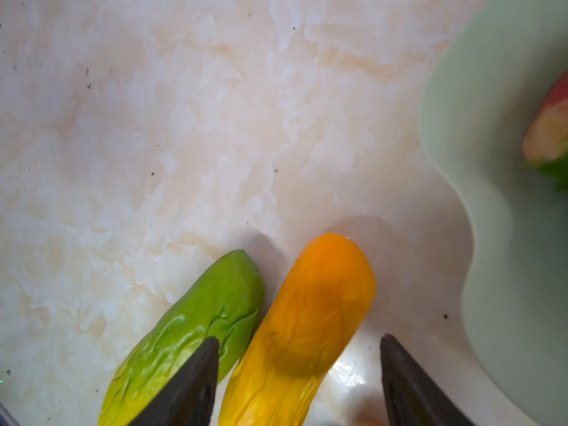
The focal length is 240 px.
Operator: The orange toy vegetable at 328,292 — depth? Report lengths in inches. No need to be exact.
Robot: 4 inches.
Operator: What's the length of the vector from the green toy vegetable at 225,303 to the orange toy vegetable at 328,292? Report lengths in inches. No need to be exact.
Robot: 2 inches.
